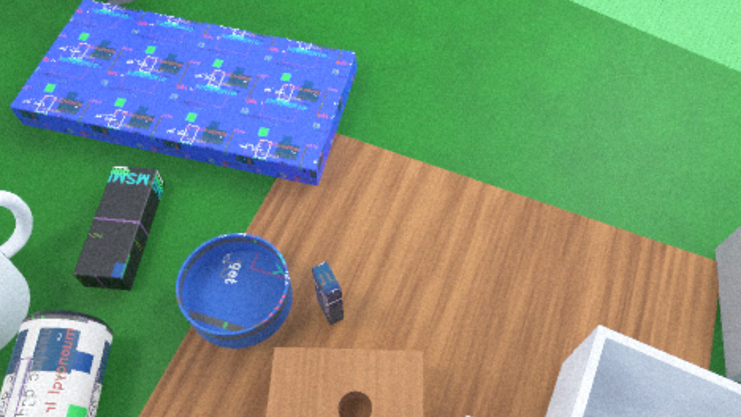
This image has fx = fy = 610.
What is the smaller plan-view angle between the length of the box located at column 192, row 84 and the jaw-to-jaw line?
12°.
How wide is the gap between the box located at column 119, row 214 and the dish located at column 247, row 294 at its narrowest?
4 cm.
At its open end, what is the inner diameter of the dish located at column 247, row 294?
7 cm.
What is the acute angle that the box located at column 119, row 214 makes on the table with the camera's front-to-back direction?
5°.
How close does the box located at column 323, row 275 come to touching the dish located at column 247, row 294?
2 cm.
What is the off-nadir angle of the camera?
31°.
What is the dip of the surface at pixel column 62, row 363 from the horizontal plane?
30°.
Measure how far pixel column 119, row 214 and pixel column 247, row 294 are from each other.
11 cm.
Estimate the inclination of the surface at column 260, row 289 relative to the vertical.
90°.
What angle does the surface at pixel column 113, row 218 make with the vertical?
90°.
